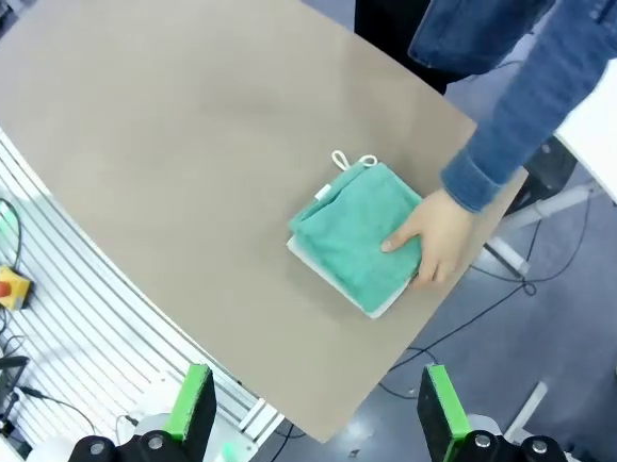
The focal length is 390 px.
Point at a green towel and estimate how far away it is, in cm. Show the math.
Pixel: (341, 229)
Edge pixels: (329, 190), (412, 274)
Span in pixels = sqrt((412 - 329)^2 + (274 - 190)^2) = 118 px
Real span ≈ 17.4 cm
Depth = focal length * real span / span in pixels = 390 * 17.4 / 118 = 57.5 cm
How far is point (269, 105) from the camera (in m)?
0.62
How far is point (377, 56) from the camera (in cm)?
64.1
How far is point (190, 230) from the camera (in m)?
0.59
